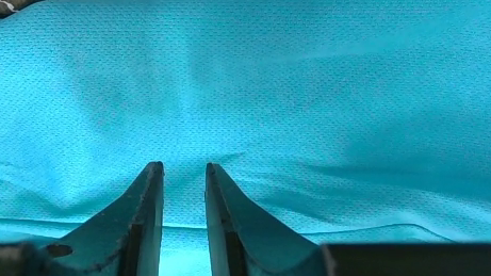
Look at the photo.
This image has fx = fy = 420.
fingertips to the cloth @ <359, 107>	7.5 centimetres
